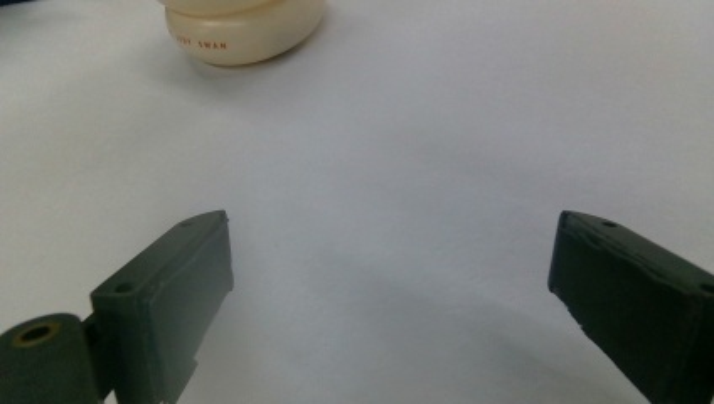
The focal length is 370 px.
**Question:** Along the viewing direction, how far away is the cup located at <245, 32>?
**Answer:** Roughly 8.0 inches from the viewpoint.

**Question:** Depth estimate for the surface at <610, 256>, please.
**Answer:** That's 2.9 inches.

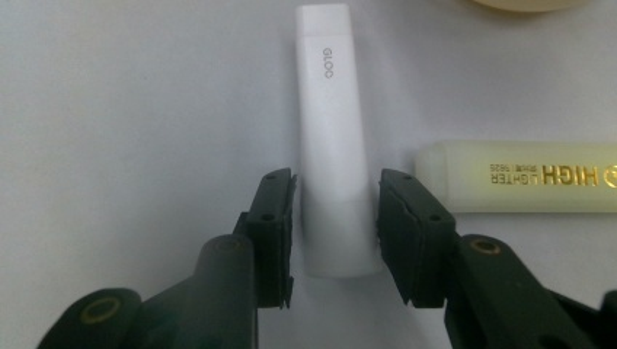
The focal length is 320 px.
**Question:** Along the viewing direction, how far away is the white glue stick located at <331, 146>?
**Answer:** Roughly 3.4 inches from the viewpoint.

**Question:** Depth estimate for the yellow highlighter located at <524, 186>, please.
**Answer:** That's 4.1 inches.

